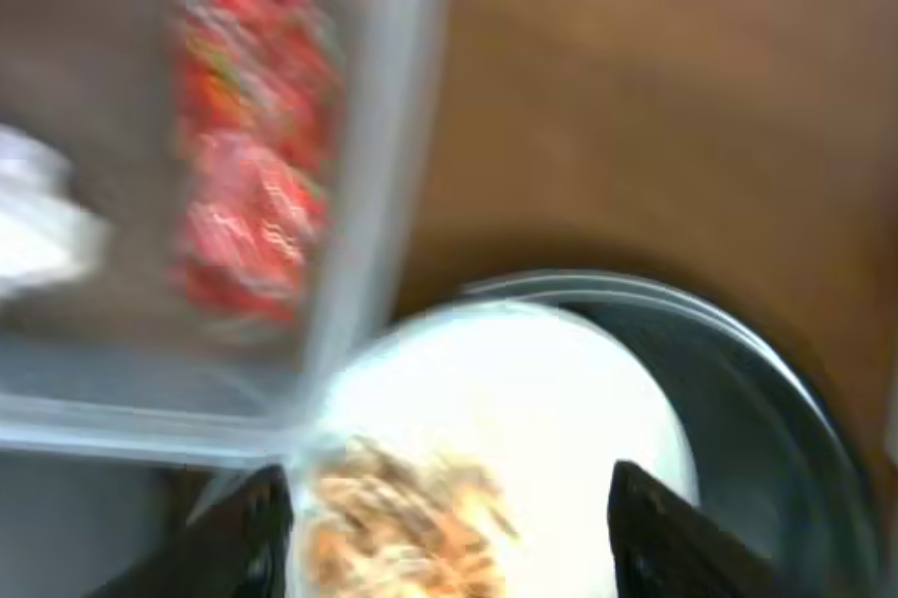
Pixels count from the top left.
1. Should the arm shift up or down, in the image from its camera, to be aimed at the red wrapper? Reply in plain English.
Up, in its own frame.
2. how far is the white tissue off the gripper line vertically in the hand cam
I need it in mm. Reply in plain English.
9 mm up in the wrist view.
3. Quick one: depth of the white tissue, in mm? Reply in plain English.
I'd say 209 mm.
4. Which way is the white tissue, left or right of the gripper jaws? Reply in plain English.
My answer: left.
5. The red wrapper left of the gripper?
yes
